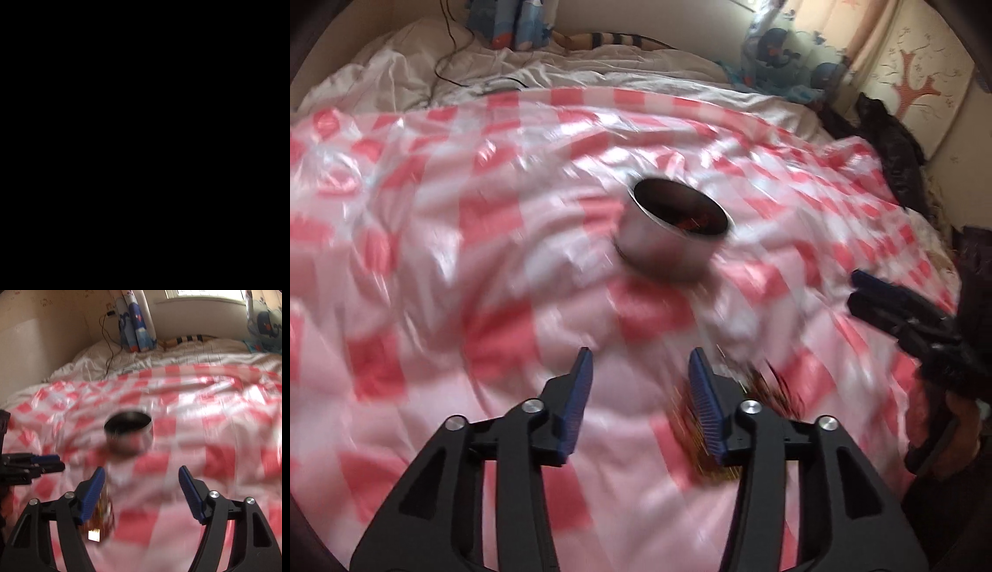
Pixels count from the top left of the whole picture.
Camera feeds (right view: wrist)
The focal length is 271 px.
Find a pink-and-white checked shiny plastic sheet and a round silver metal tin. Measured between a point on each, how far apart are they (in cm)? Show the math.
Pink-and-white checked shiny plastic sheet: at (421, 220), depth ≈ 16.2 cm
Round silver metal tin: at (668, 238), depth ≈ 19.5 cm
Difference across the image ≈ 19.7 cm
Depth difference = 19.5 - 16.2 = 3.3 cm
Distance = √(difference across the image² + depth difference²) = √(19.7² + 3.3²) = 20.0 cm
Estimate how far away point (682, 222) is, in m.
0.26
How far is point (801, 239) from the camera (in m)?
0.28
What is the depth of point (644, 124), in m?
0.36
